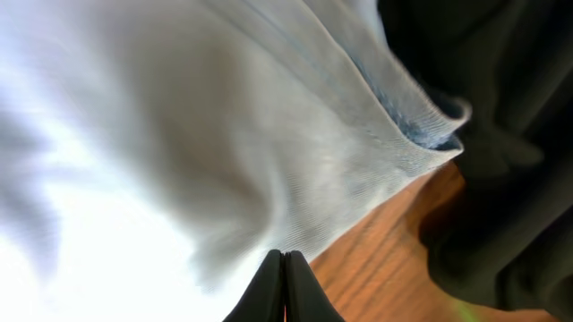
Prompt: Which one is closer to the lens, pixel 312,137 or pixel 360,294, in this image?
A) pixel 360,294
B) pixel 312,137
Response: B

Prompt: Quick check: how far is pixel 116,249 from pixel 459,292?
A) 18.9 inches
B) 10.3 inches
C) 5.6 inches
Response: C

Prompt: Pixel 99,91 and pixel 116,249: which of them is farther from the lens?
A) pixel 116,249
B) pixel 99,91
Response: A

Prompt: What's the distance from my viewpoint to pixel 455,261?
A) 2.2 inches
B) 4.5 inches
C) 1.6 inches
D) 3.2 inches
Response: B

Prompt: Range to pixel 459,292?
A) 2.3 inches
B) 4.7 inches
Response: B

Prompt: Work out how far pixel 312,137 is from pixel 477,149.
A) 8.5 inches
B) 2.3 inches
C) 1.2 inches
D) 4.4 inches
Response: B

